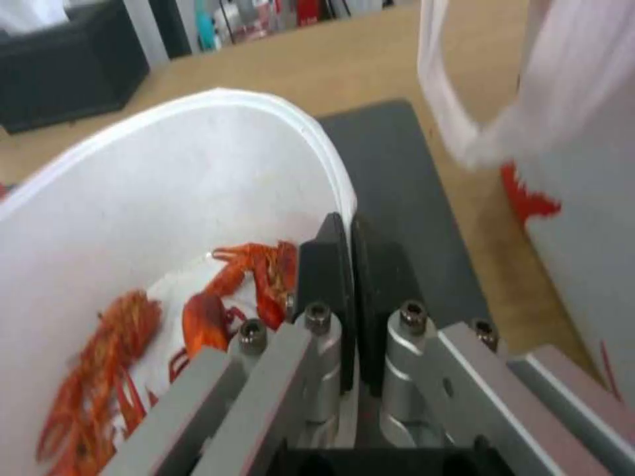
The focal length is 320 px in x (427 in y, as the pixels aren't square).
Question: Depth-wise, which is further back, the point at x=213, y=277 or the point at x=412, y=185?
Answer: The point at x=412, y=185

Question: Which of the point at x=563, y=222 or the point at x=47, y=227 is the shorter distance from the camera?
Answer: The point at x=563, y=222

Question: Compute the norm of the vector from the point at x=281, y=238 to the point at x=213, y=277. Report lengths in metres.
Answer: 0.055 meters

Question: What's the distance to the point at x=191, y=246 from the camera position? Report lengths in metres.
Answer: 0.236 meters

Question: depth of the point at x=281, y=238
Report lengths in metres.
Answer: 0.225 meters

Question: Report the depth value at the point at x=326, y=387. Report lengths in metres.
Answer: 0.089 meters

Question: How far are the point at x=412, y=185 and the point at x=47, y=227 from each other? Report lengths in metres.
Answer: 0.269 meters

